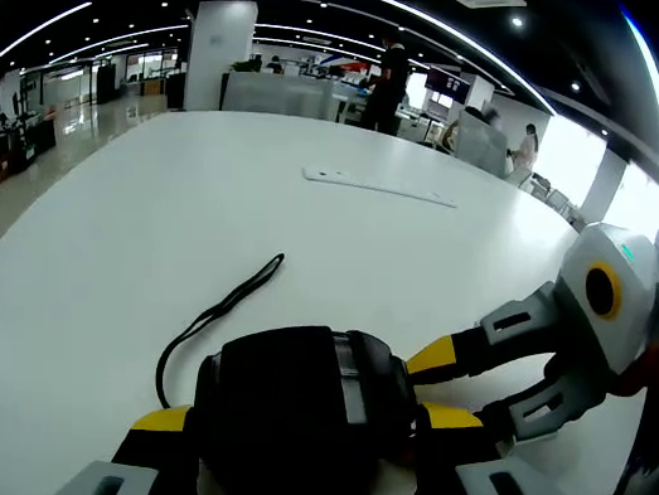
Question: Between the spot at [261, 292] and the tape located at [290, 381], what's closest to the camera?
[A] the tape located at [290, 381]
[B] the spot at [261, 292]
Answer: A

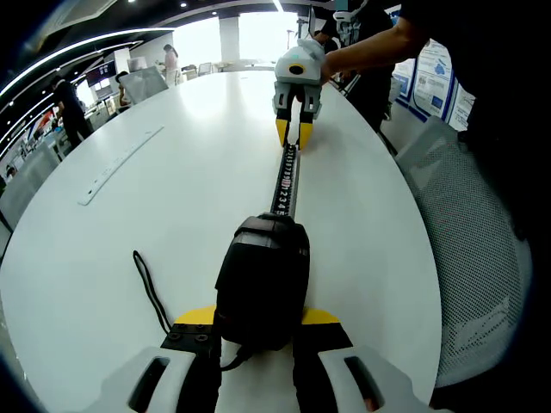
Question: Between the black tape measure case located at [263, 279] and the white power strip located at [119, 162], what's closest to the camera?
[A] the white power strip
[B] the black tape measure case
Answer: B

